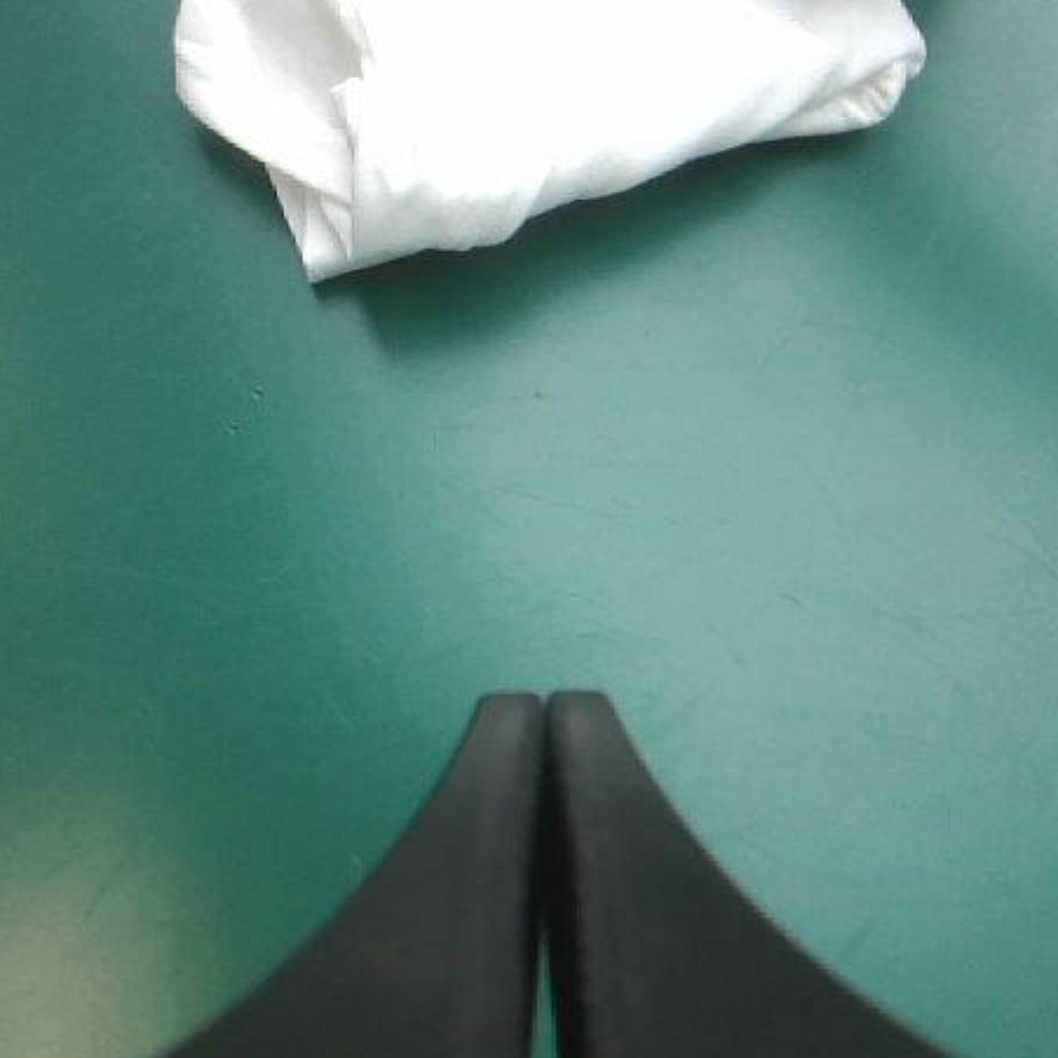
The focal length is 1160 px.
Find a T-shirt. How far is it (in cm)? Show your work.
Location: (526, 97)
Opposite edges: (205, 124), (873, 124)
Size in the image = 873 − 205 = 668 px
Actual size ≈ 21.7 cm
Distance from the camera = focal length × actual size ÷ size in the image = 1160 × 21.7 ÷ 668 = 37.7 cm
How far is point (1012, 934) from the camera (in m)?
0.329
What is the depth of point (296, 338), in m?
0.373
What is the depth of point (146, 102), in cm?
39.3
